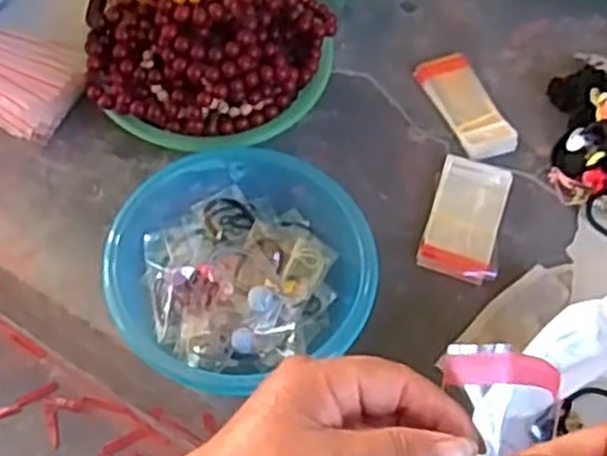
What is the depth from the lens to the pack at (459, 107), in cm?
81.9
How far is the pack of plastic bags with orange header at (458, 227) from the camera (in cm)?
75.9
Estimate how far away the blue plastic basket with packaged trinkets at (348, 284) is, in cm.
70.5
